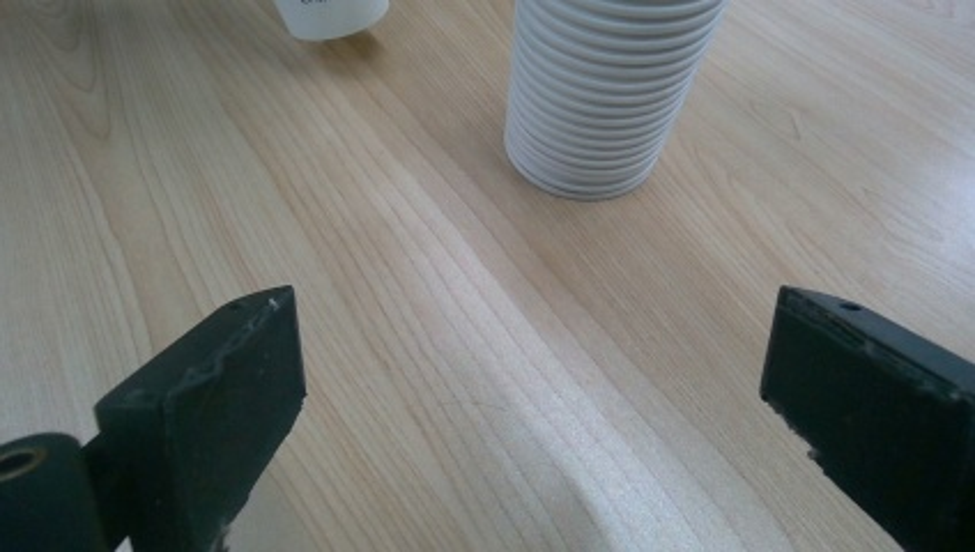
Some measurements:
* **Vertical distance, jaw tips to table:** 2.9 inches.
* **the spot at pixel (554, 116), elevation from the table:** 1.6 inches.
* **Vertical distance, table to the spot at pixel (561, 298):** 0.0 inches.
